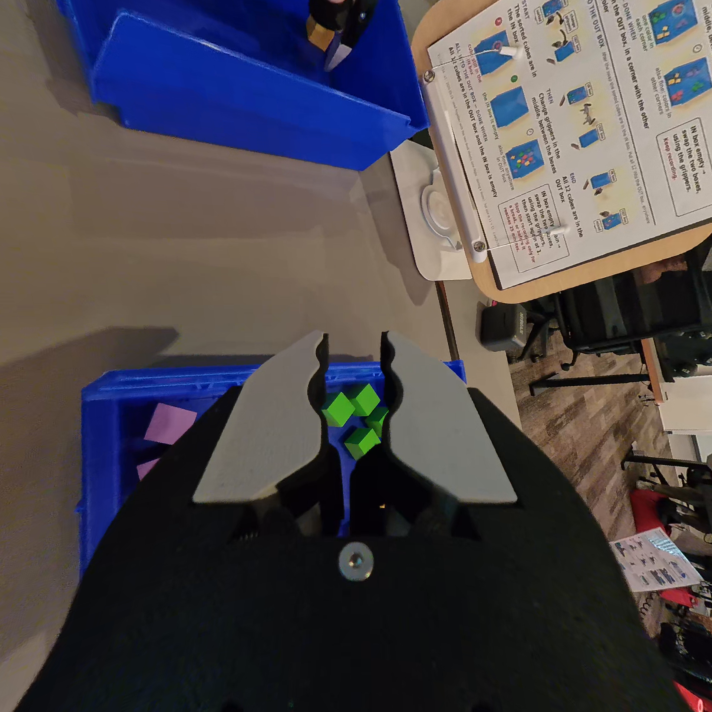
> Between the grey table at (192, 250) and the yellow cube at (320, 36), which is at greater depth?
the yellow cube
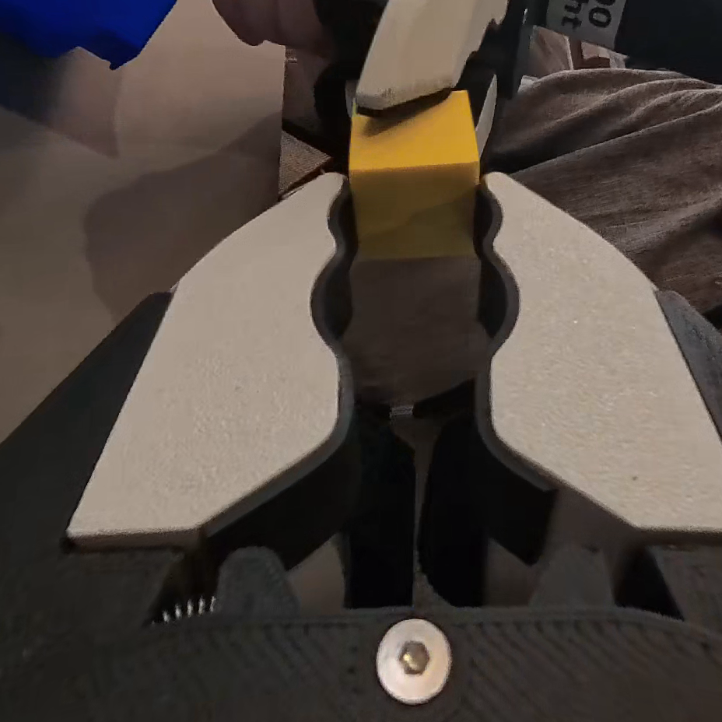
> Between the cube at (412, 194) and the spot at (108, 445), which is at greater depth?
the cube at (412, 194)
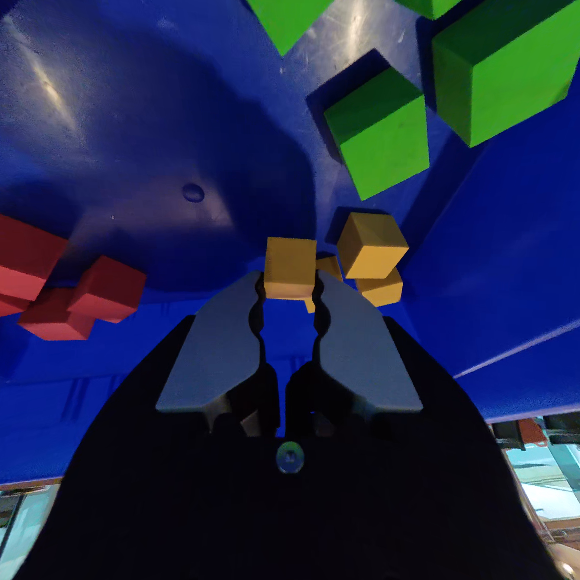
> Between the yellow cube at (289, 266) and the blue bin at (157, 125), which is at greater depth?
the yellow cube
